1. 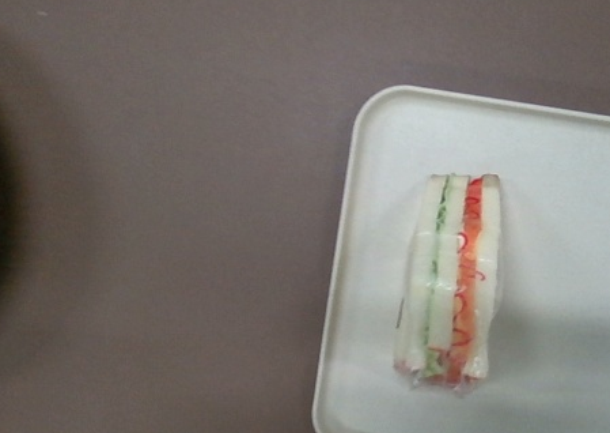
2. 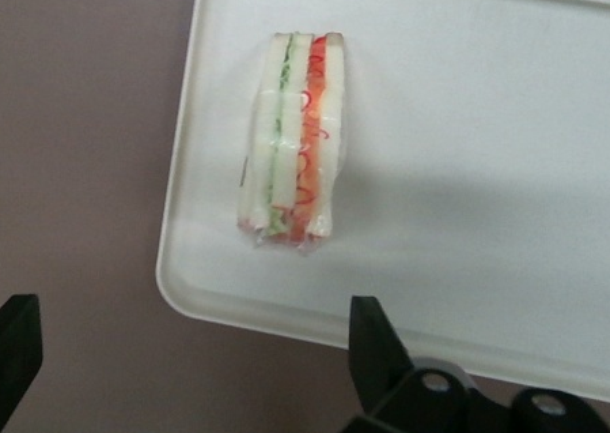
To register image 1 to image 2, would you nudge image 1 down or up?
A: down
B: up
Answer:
B
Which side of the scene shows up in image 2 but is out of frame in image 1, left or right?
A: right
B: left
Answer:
A
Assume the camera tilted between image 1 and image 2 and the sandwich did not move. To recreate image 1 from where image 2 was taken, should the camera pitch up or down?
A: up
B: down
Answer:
A
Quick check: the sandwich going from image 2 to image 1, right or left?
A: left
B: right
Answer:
B
